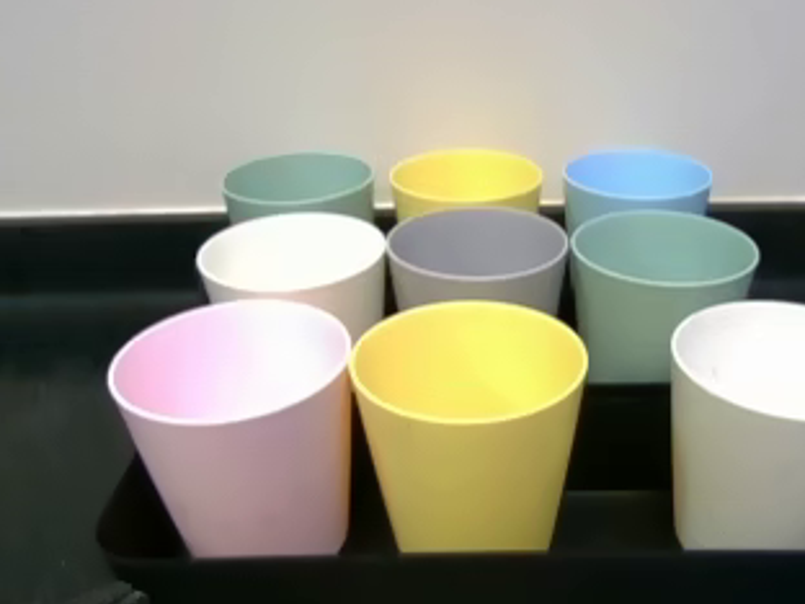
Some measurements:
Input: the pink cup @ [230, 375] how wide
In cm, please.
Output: 6cm
